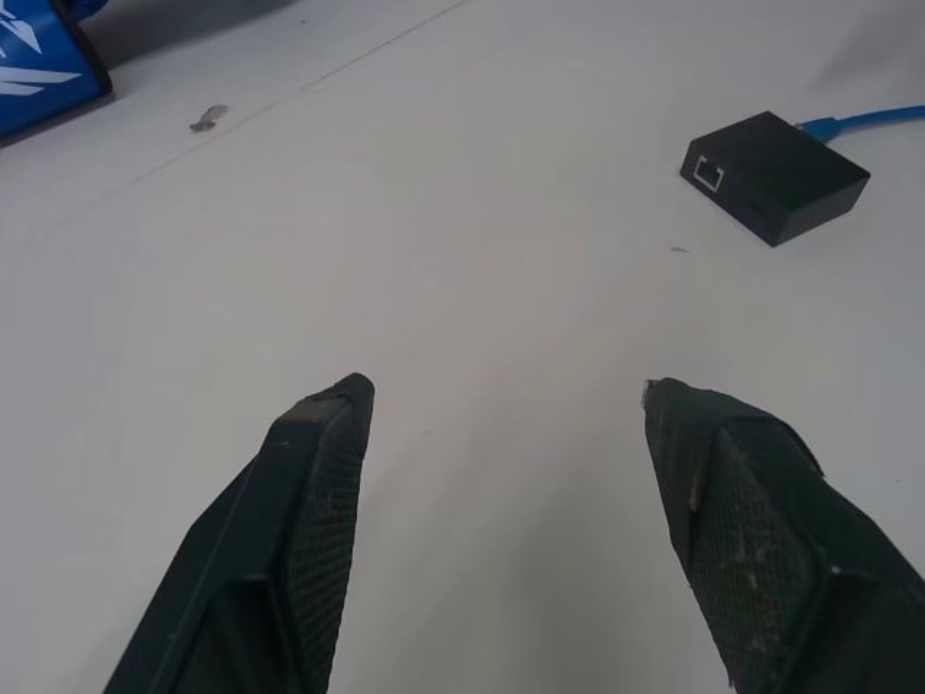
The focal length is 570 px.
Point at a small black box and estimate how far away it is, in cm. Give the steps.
Pixel: (762, 169)
Edge pixels: (704, 136), (833, 217)
Size in pixels = √((833 - 704)² + (217 - 136)²) = 152 px
Physical size ≈ 6.2 cm
Depth = focal length × physical size / size in pixels = 570 × 6.2 / 152 = 23.2 cm
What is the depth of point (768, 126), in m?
0.245
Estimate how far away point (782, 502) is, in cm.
6.2
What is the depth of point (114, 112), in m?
0.326
